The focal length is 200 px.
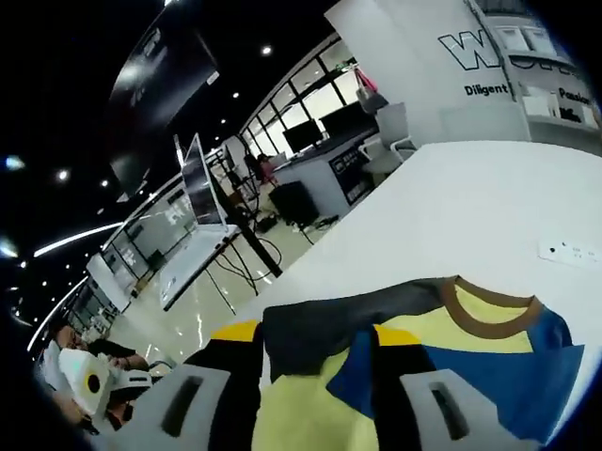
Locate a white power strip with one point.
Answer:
(568,252)

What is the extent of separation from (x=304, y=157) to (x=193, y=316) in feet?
8.261

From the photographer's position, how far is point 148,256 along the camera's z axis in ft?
14.364

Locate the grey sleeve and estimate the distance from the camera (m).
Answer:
(347, 315), 0.244 m

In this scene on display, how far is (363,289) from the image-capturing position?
291mm

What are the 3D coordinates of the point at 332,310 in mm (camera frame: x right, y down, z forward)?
(28, 108, 267)

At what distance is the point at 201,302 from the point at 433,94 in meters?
3.919

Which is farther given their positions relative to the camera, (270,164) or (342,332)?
(270,164)

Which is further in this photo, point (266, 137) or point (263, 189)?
point (266, 137)

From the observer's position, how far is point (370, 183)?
2209 millimetres

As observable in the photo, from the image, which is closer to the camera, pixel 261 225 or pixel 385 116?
pixel 385 116

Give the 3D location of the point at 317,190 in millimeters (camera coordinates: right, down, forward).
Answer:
(55, -511, 2225)

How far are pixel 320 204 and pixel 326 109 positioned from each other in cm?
226.4

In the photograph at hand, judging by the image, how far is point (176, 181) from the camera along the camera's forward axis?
4.611m

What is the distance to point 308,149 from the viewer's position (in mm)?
2677

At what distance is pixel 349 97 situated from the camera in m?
2.770

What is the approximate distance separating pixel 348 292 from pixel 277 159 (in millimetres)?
3612

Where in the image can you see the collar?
[484,302]

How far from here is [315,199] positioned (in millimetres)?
2346

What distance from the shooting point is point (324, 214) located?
240.9cm
